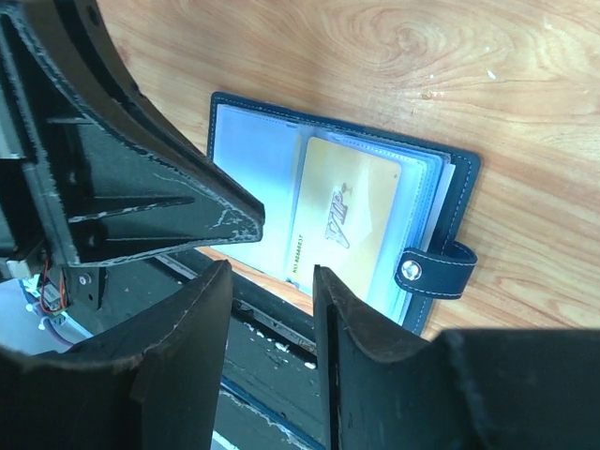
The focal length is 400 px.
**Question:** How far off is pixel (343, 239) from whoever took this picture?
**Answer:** 21.4 centimetres.

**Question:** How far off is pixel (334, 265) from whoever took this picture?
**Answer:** 22.1 centimetres.

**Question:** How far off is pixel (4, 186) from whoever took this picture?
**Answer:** 13.9 centimetres.

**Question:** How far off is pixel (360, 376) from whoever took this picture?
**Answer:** 5.8 centimetres.

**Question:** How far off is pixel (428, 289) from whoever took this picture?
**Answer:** 19.1 centimetres.

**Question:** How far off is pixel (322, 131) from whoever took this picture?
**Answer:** 20.9 centimetres.

